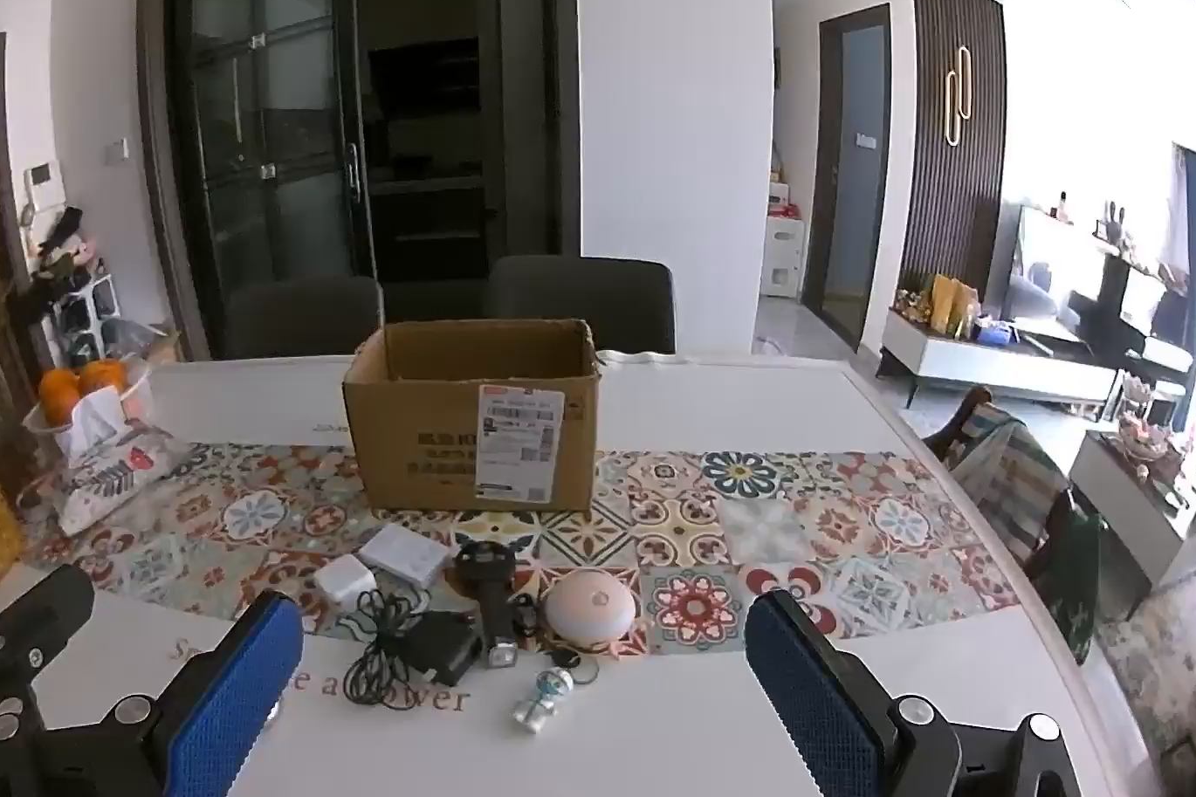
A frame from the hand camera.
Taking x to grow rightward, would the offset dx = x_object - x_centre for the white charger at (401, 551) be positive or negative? negative
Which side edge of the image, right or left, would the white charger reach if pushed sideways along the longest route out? right
